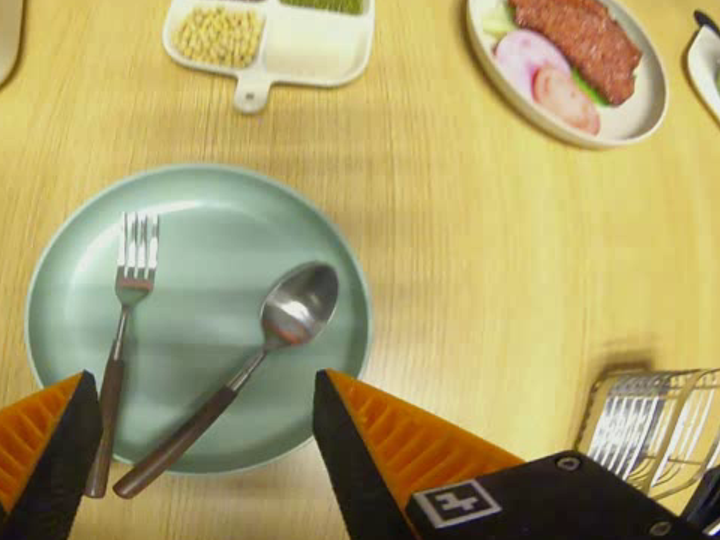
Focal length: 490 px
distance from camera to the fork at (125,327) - 276 millimetres.
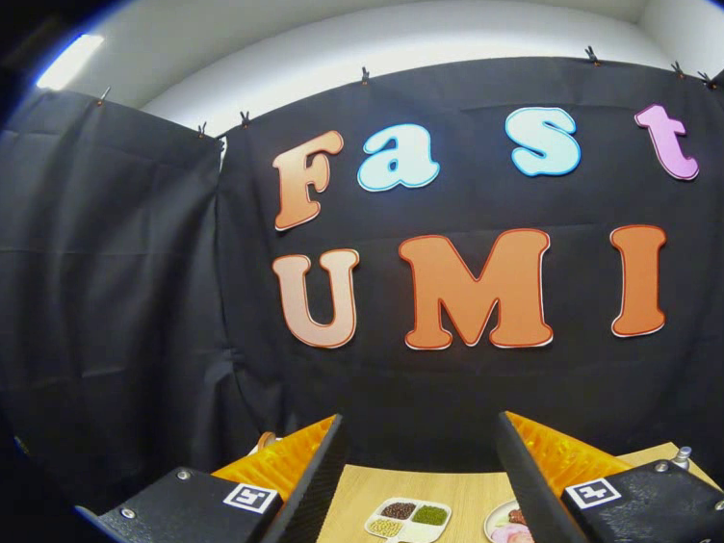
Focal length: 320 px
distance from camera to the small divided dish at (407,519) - 454 millimetres.
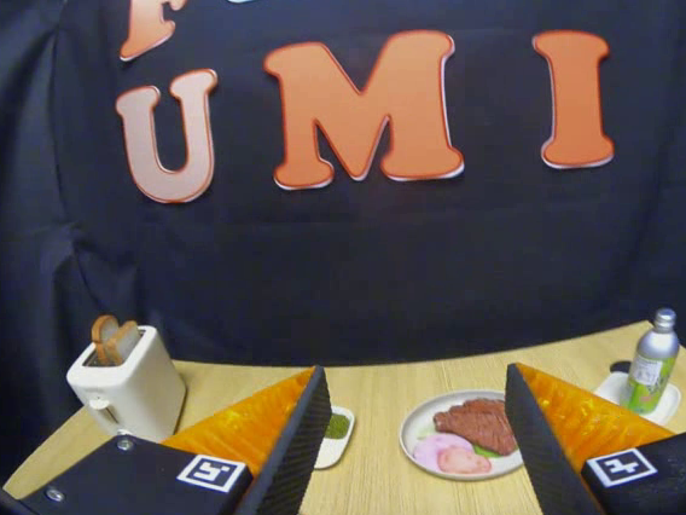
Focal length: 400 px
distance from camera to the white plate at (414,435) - 519 millimetres.
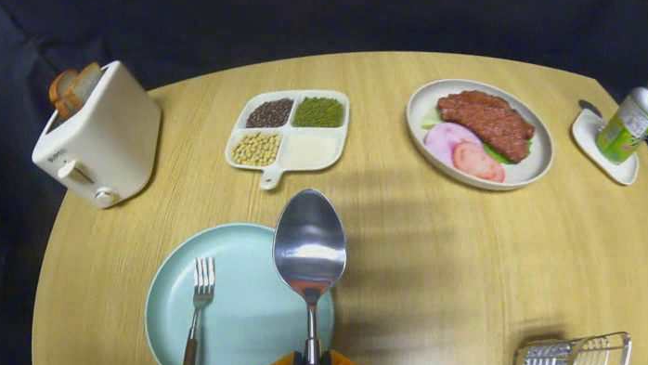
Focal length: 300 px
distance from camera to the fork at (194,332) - 249 millimetres.
